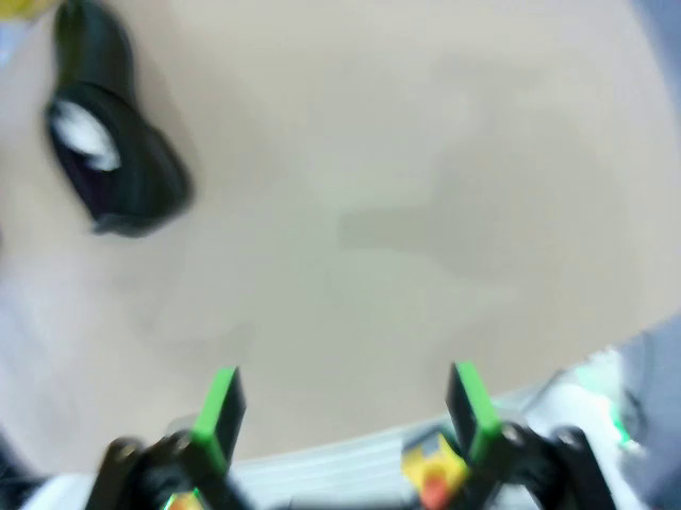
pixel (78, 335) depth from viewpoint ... 39.2 cm
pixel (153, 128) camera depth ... 28.2 cm
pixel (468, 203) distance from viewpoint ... 28.3 cm
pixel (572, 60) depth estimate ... 23.2 cm
